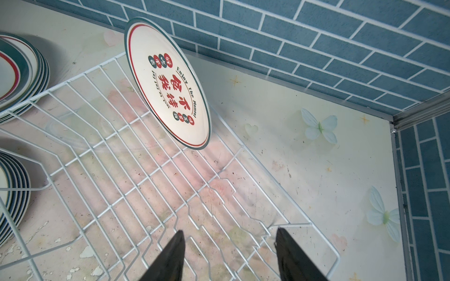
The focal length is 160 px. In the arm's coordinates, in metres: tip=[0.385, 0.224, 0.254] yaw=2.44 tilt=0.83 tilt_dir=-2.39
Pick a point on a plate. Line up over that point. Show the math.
Plate: pixel (164, 76)
Spot straight below the gripper: (212, 219)
Offset right in the image ≈ -0.090 m
Offset up in the image ≈ 0.210 m
Image right, in the arm's axes = (cos(yaw), sin(yaw)) = (cos(2.44), sin(2.44)) = (-0.764, 0.645)
Image up, in the arm's axes = (-sin(yaw), cos(yaw)) = (-0.645, -0.764)
Move = offset right × image right + offset up × image up = -0.090 × (-0.764, 0.645) + 0.210 × (-0.645, -0.764) = (-0.067, -0.218) m
New position = tip + move = (0.385, 0.224) + (-0.067, -0.218) = (0.318, 0.006) m
Length of the move = √((-0.067)² + (-0.218)²) = 0.228 m
Lined up before moving (within 0.02 m)? 0.228 ≥ 0.02, so no
